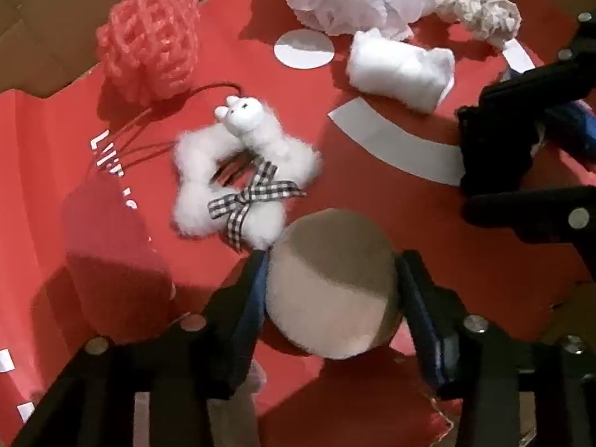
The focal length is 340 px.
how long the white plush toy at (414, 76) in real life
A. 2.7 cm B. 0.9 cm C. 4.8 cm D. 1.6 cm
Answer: C
